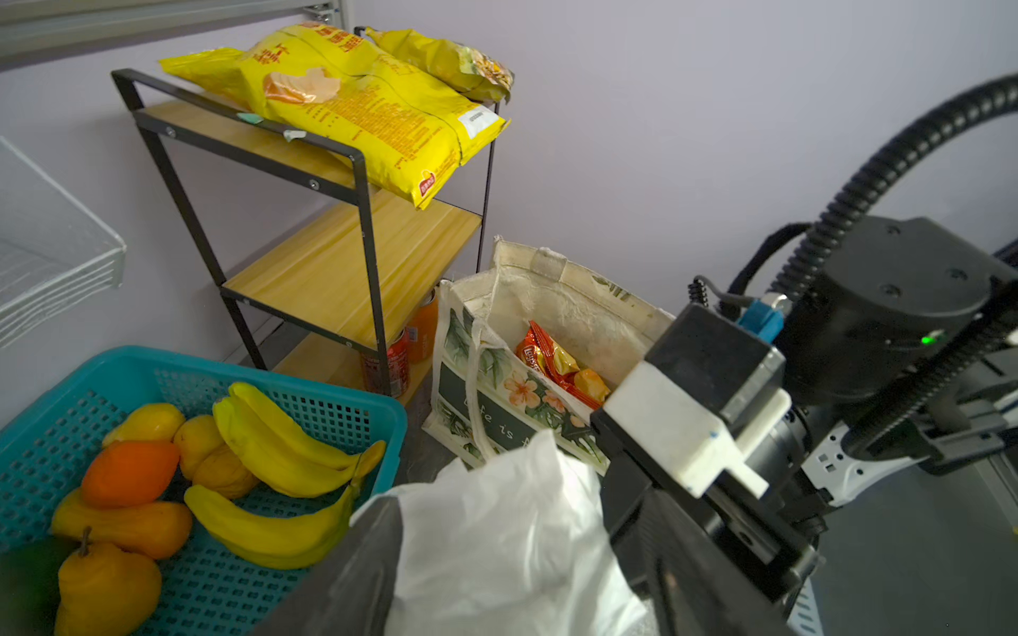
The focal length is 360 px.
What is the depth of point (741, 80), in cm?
46.8
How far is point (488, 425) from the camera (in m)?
0.42
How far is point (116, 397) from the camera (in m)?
0.40
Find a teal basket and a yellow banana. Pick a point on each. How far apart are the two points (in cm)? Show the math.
Teal basket: at (220, 592), depth ~ 35.9 cm
Yellow banana: at (323, 453), depth ~ 42.8 cm
Gap in the image plane ~ 12.4 cm
Depth gap = 42.8 - 35.9 = 6.9 cm
Straight-line distance = sqrt(gap in the image plane**2 + depth gap**2) = sqrt(12.4**2 + 6.9**2) = 14.2 cm
